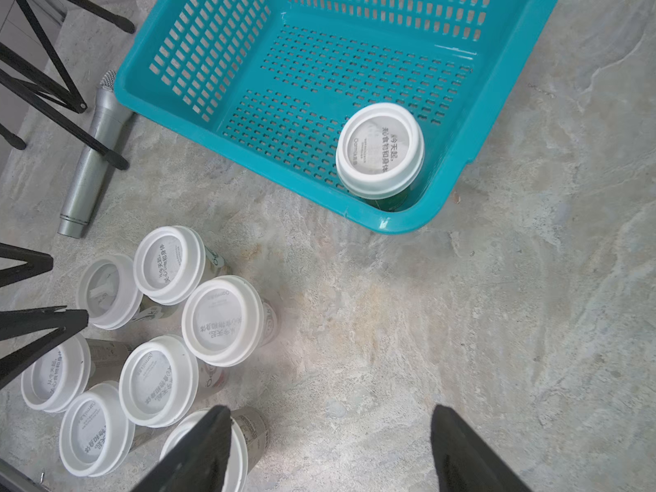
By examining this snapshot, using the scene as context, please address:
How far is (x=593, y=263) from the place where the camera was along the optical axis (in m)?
0.228

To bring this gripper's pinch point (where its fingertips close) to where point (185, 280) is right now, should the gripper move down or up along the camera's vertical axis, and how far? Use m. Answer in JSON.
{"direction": "up", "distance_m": 0.025}

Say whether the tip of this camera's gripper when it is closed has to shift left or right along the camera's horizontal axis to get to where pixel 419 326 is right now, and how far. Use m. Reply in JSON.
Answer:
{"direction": "right", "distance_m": 0.084}

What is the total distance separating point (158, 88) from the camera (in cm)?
33.0

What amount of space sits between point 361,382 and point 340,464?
71 millimetres

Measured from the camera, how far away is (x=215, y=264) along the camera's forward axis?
29.6 cm

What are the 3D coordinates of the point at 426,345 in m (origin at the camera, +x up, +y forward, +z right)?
(-0.086, 0.250, 0.091)

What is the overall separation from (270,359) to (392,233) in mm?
195

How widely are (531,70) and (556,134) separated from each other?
71 millimetres

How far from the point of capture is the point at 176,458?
0.066 meters

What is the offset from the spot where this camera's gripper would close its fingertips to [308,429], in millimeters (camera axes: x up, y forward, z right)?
(-112, 170, -21)

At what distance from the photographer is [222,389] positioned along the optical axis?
0.971ft

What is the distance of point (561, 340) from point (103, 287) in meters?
0.433

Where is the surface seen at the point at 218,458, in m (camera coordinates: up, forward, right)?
(-0.058, 0.079, -0.032)

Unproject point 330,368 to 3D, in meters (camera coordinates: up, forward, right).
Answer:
(-0.114, 0.270, 0.002)

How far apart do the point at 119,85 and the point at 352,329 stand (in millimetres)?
340

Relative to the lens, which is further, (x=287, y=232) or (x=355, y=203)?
(x=287, y=232)

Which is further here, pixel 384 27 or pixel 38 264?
pixel 384 27

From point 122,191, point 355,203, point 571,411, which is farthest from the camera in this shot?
point 122,191

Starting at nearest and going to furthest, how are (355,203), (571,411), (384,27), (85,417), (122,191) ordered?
(355,203) < (571,411) < (85,417) < (384,27) < (122,191)

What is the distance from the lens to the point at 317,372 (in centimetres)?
27.3

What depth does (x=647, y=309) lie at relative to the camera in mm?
211

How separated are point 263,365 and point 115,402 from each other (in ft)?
0.434

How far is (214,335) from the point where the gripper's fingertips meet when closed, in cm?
17.5

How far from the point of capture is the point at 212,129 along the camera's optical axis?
15.20 inches

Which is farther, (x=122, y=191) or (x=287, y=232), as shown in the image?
(x=122, y=191)

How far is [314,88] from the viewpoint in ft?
1.170
